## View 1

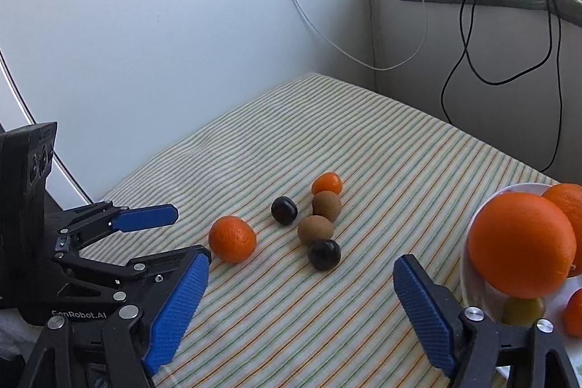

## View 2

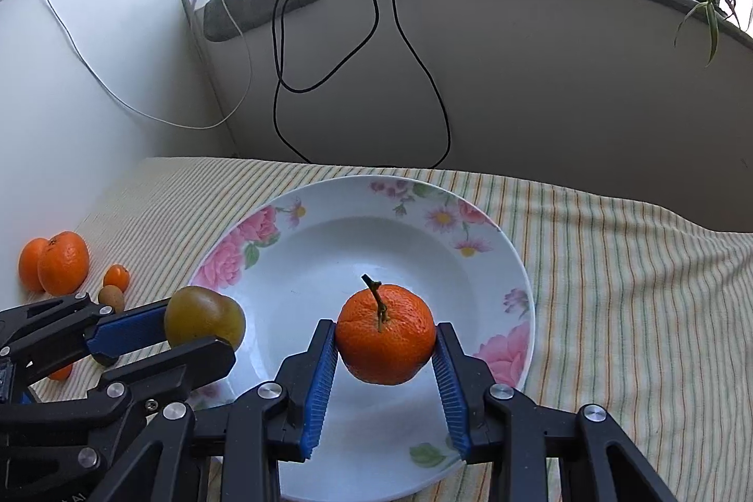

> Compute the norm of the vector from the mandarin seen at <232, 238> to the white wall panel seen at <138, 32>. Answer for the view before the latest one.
My estimate is 28.3 centimeters.
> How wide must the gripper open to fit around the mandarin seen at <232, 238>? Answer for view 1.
Somewhere near 3.9 centimeters.
